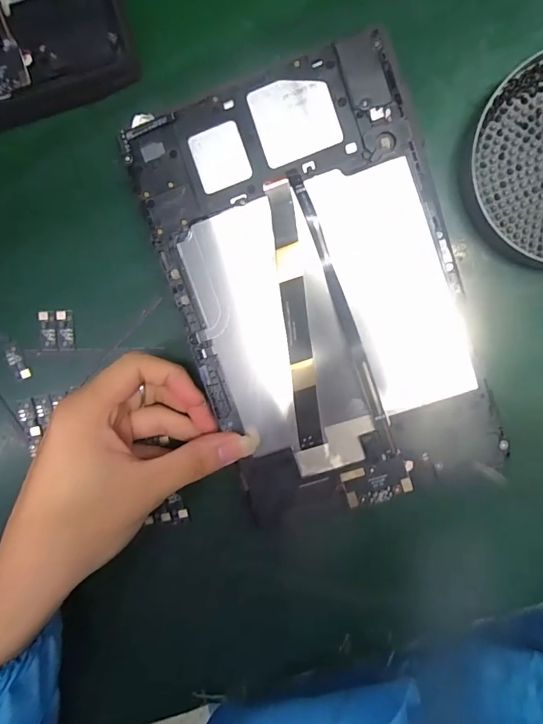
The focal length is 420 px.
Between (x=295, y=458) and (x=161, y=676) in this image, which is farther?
(x=161, y=676)

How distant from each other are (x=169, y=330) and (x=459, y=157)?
0.20 metres

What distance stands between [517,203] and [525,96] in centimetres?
5.6

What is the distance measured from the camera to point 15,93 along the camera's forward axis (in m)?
0.25

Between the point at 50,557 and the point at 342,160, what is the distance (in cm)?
26.0

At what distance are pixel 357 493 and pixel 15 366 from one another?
0.24 metres

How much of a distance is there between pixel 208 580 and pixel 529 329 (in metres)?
0.29

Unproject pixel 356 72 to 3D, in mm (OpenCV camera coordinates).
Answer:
(45, -151, 220)

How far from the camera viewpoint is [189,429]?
0.867ft

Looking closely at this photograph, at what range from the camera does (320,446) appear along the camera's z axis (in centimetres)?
24.6

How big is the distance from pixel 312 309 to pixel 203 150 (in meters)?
0.11

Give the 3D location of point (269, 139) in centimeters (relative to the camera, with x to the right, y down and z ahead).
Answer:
(-0.1, -12.2, 23.1)

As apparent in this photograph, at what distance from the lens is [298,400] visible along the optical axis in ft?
0.80

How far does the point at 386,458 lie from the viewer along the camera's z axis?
9.42 inches

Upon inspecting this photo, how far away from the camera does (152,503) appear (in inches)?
9.03

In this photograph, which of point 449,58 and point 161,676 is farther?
point 161,676

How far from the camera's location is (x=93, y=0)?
0.24 meters

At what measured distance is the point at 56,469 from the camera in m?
0.22

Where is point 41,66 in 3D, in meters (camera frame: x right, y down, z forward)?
(-0.134, -0.173, 0.245)

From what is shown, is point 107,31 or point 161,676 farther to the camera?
point 161,676

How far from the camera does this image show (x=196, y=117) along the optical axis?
0.23 meters
